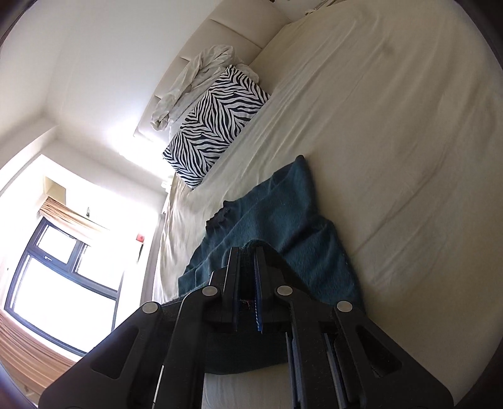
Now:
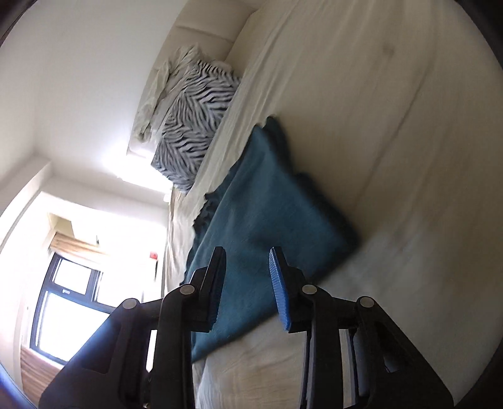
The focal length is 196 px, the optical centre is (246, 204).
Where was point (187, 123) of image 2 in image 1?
[208, 124]
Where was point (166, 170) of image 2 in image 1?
[177, 164]
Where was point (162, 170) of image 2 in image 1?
[173, 162]
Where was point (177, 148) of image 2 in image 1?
[193, 145]
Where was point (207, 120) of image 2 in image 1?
[229, 126]
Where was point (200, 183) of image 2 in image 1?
[212, 185]
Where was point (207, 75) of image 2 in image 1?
[237, 83]
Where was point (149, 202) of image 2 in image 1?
[145, 185]
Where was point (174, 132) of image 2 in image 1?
[193, 129]
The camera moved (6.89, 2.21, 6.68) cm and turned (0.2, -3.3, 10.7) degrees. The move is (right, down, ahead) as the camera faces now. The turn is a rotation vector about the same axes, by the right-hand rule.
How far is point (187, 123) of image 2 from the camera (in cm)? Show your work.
Same point in image 1: (208, 124)
Lens distortion: too large to triangulate
Estimated depth ≈ 78.0 cm
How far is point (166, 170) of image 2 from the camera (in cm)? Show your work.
Same point in image 1: (177, 164)
Lens distortion: too large to triangulate
Estimated depth ≈ 92.2 cm
